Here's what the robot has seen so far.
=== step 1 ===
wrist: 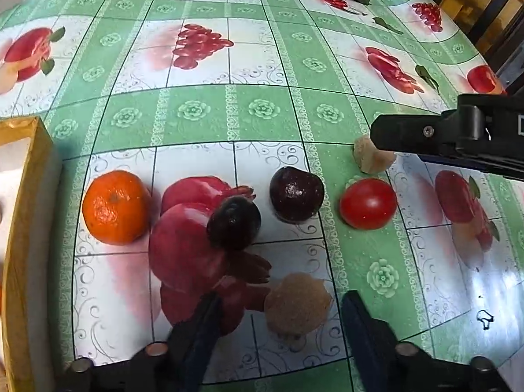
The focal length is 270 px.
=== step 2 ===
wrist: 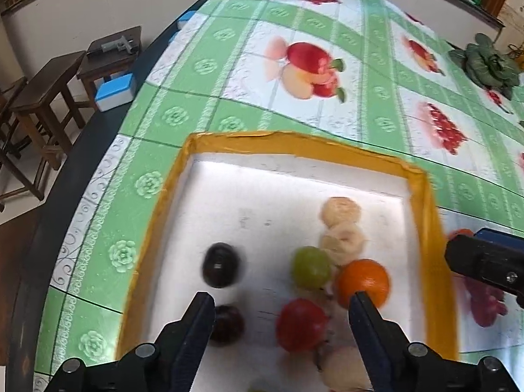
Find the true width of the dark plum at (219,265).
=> Around 2.3 centimetres.
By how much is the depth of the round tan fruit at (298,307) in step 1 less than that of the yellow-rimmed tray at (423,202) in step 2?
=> 6.8 centimetres.
